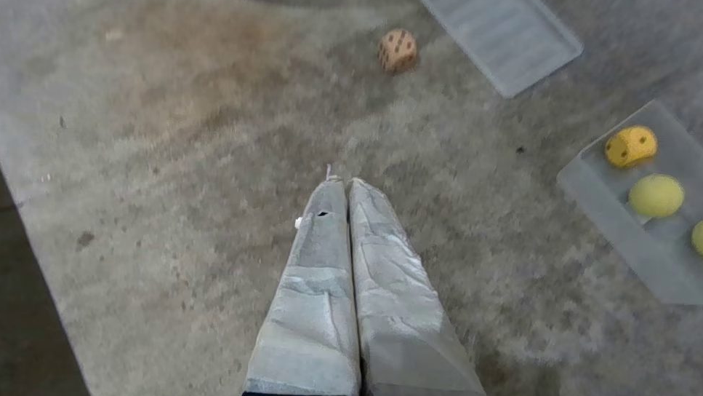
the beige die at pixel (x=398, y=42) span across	60 mm
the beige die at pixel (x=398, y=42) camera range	750 mm
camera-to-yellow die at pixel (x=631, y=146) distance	722 mm
